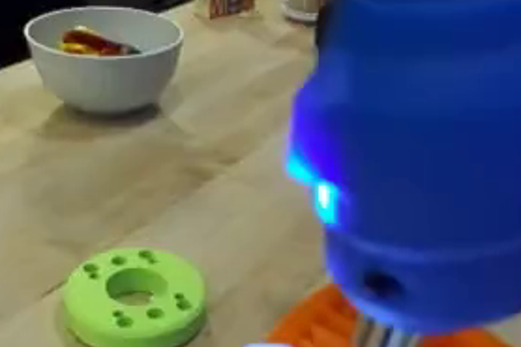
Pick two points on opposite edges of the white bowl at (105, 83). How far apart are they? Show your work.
Actual size ≈ 13.2 cm
Edges: (32, 60), (177, 60)
Size in the image = 177 − 32 = 145 px
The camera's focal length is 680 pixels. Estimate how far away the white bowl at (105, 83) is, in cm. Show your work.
Distance from the camera = focal length × actual size / size in the image = 680 × 13.2 / 145 = 61.9 cm
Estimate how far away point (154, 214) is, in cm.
53.1
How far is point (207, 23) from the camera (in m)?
0.937
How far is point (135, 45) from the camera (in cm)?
71.2
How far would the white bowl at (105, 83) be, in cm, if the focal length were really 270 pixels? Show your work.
Distance from the camera = focal length × actual size / size in the image = 270 × 13.2 / 145 = 24.6 cm
